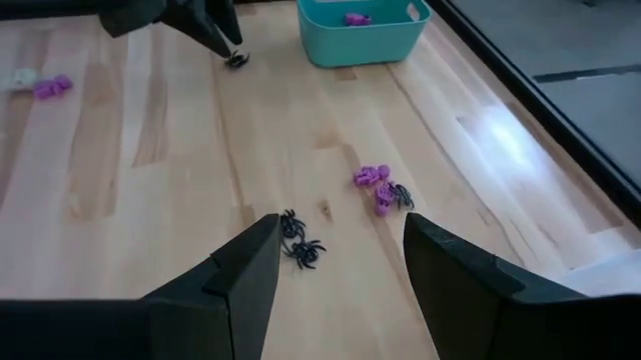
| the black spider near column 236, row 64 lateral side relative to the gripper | Left. |
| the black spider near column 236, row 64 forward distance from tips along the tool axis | 12.4 inches. |
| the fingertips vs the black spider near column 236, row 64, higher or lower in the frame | Lower. |
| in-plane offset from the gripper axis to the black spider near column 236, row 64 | 4.3 inches left / 1.8 inches up. |
